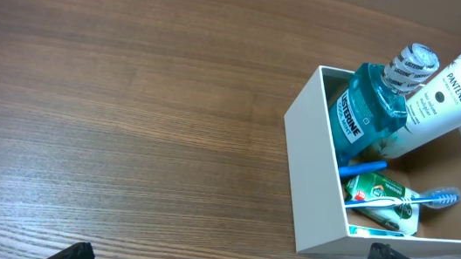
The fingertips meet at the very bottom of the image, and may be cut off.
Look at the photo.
gripper tip distance to the blue mouthwash bottle: 9.3 in
